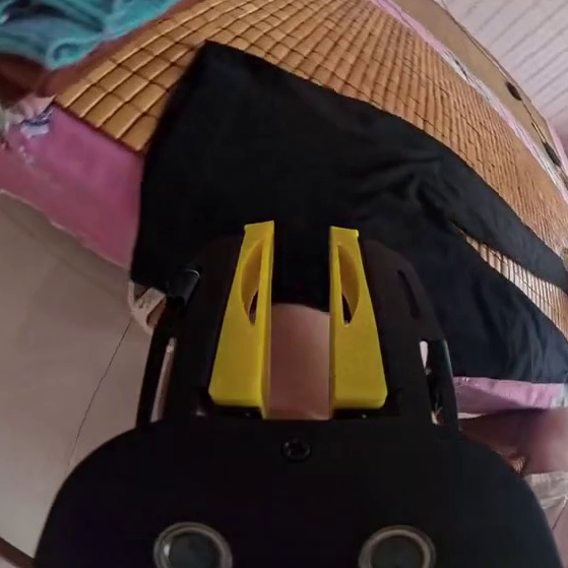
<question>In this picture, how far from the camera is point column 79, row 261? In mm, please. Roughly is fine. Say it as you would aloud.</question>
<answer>five hundred forty-eight millimetres</answer>
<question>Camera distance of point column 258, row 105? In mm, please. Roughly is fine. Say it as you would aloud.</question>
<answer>two hundred seventy-seven millimetres</answer>
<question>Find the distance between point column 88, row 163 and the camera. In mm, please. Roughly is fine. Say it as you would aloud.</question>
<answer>two hundred twenty-seven millimetres</answer>
